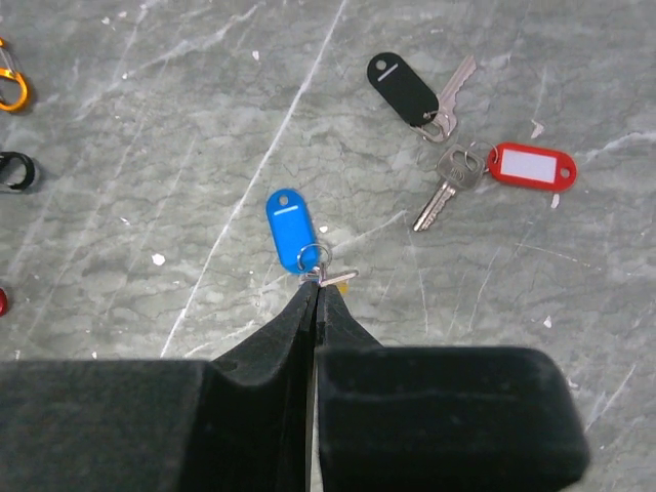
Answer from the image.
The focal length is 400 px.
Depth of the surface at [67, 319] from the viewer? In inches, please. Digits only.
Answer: 9.3
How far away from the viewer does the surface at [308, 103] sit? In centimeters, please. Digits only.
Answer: 23.0
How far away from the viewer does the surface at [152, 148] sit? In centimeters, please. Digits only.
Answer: 23.5
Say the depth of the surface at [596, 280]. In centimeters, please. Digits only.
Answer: 22.0
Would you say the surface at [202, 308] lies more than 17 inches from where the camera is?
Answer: No.
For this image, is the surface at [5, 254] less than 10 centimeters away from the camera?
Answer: No.
